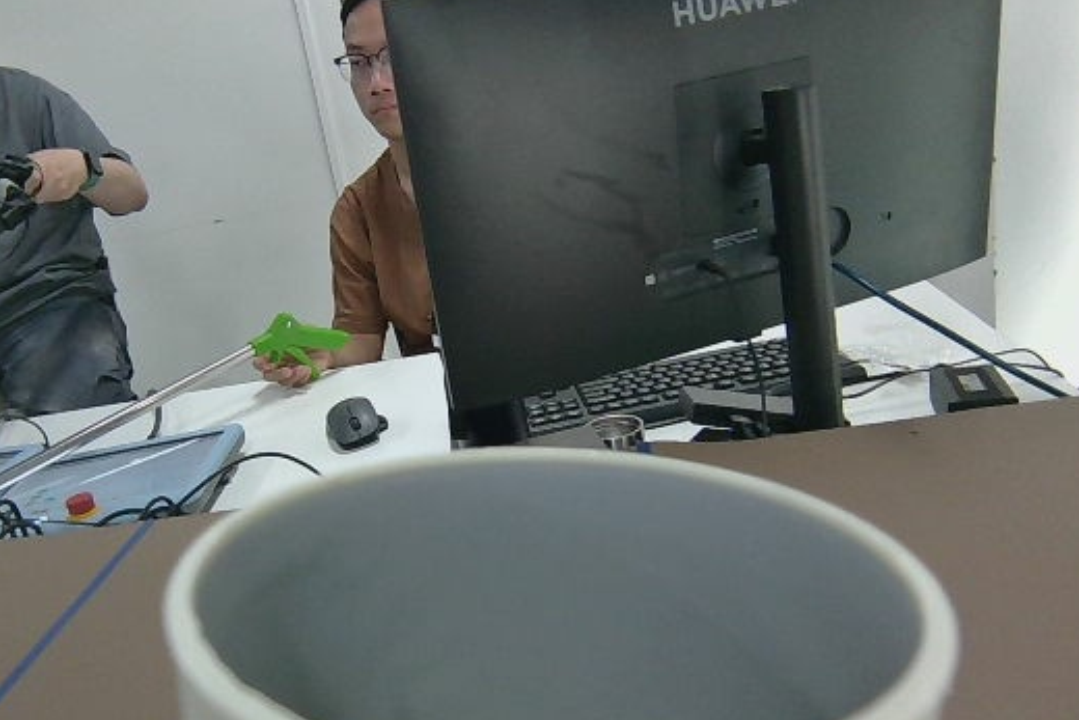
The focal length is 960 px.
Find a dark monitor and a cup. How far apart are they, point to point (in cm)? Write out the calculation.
Dark monitor: at (579, 100), depth ≈ 71.5 cm
Cup: at (488, 679), depth ≈ 14.6 cm
Gap across the image ≈ 28.6 cm
Depth gap = 71.5 - 14.6 = 56.9 cm
Distance = sqrt(gap across the image^2 + depth gap^2) = sqrt(28.6^2 + 56.9^2) = 63.7 cm
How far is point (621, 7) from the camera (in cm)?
70.3
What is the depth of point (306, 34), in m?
2.447
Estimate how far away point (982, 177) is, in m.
0.869
